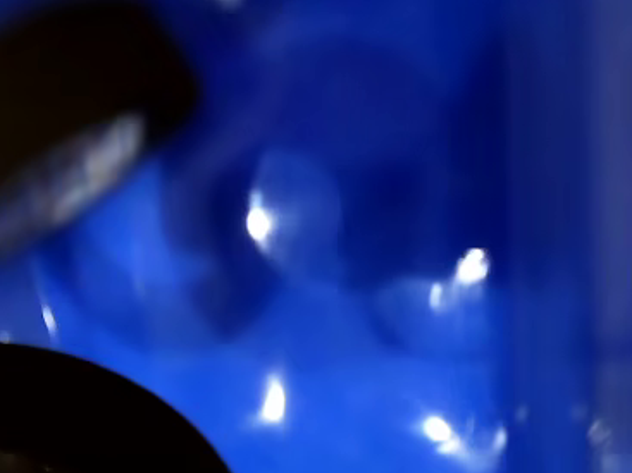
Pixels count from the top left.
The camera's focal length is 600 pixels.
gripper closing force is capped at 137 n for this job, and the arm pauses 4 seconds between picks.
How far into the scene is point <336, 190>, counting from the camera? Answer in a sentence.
From the look of it, point <336, 190> is 16.4 centimeters from the camera.
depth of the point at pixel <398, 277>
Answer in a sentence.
The point at pixel <398, 277> lies at roughly 16.8 centimeters from the camera.
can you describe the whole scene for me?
it's a blurry close-up of something blue and shiny, with several bright white glints scattered across it. two dark shapes poke in from the left side, one near the top and one at the bottom. it's hard to tell exactly what the blue thing is.
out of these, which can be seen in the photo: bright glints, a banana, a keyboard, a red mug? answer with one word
glints
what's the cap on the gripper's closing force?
the closing force is capped at 137 n.
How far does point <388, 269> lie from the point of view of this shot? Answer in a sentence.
The estimated depth of point <388, 269> from the camera is 16.8 centimeters.
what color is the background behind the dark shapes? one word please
blue
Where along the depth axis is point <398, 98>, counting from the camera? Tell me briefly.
Point <398, 98> is at a depth of 15.4 centimeters.
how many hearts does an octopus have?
three hearts
